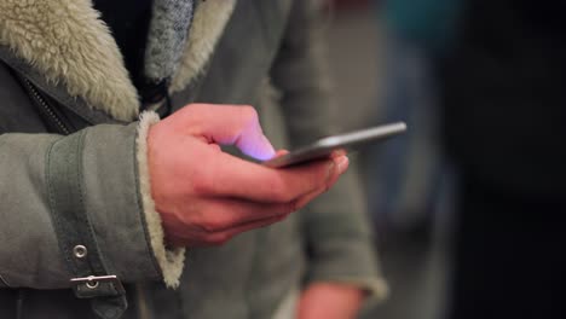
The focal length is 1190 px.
Length of the straight line joining the jacket sleeve cuff seen at <151, 215> and the smartphone seen at <336, 144> (meters)? Just the number.
0.170
The jacket sleeve cuff seen at <151, 215> — how long is it (meters)? Just the number.
0.145
